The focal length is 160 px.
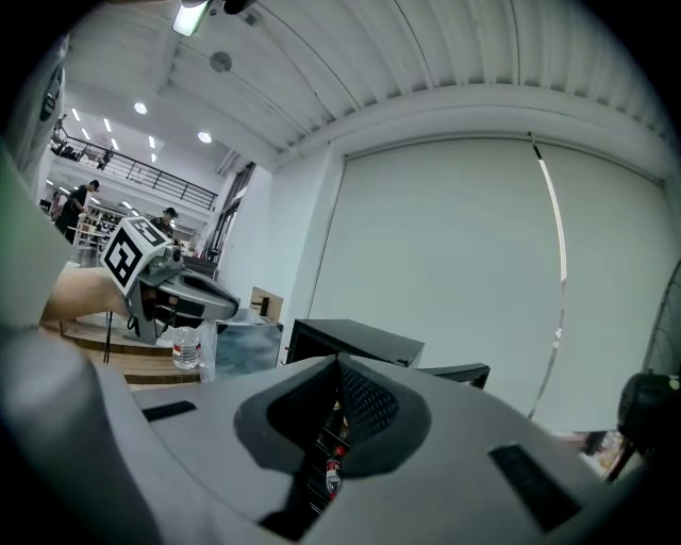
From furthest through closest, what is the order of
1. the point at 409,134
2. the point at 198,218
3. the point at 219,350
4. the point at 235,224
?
1. the point at 198,218
2. the point at 235,224
3. the point at 409,134
4. the point at 219,350

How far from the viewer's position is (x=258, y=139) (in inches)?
65.29

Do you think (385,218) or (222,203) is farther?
(222,203)

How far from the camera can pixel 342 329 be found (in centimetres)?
56.9

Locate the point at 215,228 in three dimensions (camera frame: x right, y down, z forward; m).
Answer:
(-4.375, -1.570, 4.655)

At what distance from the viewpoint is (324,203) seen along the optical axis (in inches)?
54.04

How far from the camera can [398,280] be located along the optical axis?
999 millimetres

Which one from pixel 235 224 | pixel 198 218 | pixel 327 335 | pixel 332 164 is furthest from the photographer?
pixel 198 218

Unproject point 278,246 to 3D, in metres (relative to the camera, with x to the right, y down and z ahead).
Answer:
(-0.615, -0.264, 1.500)

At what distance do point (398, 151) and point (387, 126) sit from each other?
24.2 centimetres

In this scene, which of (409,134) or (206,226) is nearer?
(409,134)

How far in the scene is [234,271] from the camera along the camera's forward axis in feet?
6.779

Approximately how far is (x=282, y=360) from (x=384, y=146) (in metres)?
2.106

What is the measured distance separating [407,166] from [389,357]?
1.360 metres

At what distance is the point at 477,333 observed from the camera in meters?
0.680

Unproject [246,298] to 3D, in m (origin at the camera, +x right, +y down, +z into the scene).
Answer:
(-1.101, 0.293, 1.698)

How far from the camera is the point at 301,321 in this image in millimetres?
521

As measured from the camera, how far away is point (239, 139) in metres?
1.508

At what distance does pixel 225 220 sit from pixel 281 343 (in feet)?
15.554

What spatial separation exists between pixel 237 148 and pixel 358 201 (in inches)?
70.11

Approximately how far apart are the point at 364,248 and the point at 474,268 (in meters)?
0.736

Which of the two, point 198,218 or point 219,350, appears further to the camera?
point 198,218

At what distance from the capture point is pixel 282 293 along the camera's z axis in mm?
1320
